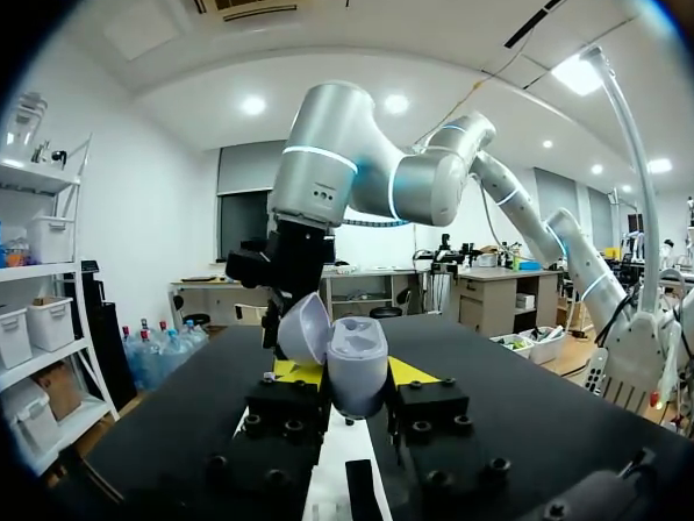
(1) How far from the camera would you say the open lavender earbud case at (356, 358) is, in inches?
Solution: The open lavender earbud case at (356, 358) sits about 3.6 in away.
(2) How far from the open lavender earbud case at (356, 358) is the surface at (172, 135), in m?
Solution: Estimated: 3.089 m.
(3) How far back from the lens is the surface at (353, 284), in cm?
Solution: The depth is 273.4 cm.
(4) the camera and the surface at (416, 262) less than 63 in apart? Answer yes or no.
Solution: no
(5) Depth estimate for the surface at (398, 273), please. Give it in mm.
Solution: Its depth is about 2512 mm.
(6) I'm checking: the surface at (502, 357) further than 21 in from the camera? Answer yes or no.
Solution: no
